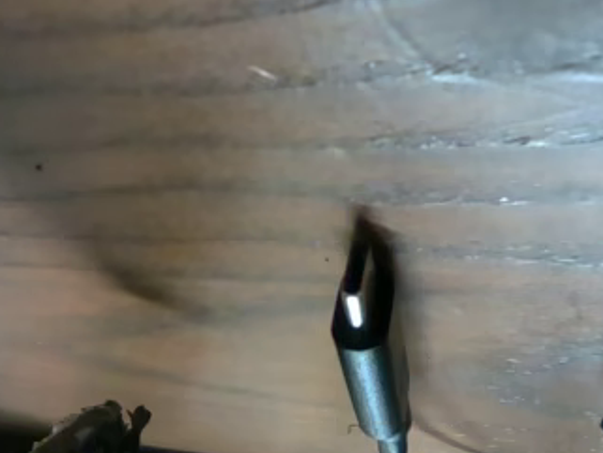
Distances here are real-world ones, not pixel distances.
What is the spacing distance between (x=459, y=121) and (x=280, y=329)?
2.52 inches

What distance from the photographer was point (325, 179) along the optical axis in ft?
0.197

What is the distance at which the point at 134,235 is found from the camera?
3.24 inches

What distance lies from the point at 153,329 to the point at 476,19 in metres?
0.096

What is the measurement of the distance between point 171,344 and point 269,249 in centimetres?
5.9

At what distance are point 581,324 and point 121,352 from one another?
4.01 inches

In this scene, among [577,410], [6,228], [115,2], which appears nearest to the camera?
[115,2]

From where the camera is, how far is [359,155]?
0.055 metres

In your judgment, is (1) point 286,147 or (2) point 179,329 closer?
(1) point 286,147

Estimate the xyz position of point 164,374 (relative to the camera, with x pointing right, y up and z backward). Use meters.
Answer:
(-0.033, -0.036, -0.154)

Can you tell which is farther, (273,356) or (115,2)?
(273,356)

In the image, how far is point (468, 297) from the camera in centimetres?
7.8

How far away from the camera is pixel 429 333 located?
0.092 metres

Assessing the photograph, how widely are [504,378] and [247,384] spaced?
6.4 cm

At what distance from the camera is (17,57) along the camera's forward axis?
2.12 inches

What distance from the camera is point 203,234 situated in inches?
3.04

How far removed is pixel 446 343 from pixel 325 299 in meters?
0.022

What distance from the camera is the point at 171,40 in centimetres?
4.8

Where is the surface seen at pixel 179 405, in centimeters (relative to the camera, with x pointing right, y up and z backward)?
(-3.6, -5.3, -18.6)

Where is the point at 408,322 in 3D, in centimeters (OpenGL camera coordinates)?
(1.6, -1.4, -9.0)

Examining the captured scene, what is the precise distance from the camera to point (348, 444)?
19.1cm

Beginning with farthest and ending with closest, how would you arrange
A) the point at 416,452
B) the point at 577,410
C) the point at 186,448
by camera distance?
the point at 186,448 → the point at 416,452 → the point at 577,410

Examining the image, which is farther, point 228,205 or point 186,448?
point 186,448
